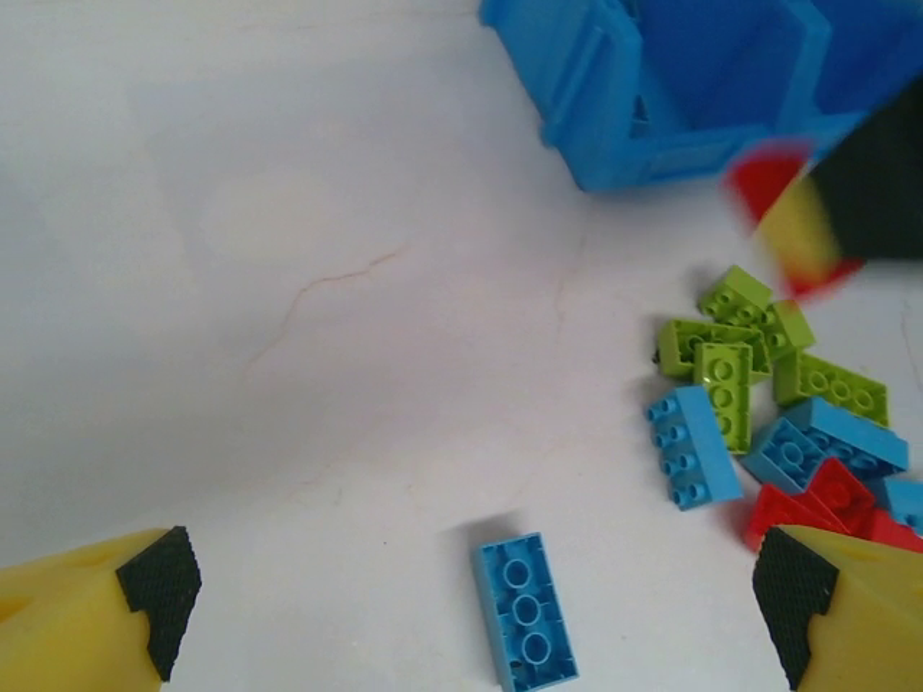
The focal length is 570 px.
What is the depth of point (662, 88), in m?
0.474
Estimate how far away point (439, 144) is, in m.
0.400
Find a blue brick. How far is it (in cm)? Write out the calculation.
Position in the image: (530, 645)
Edge pixels: (488, 623), (559, 605)
Apparent size = √((559 - 488)² + (623 - 605)²) = 73 px
True size ≈ 3.4 cm
Distance = focal length × true size / apparent size = 570 × 3.4 / 73 = 26.5 cm
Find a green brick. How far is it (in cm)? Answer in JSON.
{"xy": [723, 366], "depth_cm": 33.3}
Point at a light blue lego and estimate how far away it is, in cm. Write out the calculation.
Position in the image: (873, 453)
Edge pixels: (836, 456), (860, 418)
Apparent size = √((860 - 836)² + (456 - 418)²) = 45 px
True size ≈ 2.6 cm
Distance = focal length × true size / apparent size = 570 × 2.6 / 45 = 32.9 cm
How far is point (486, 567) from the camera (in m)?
0.263
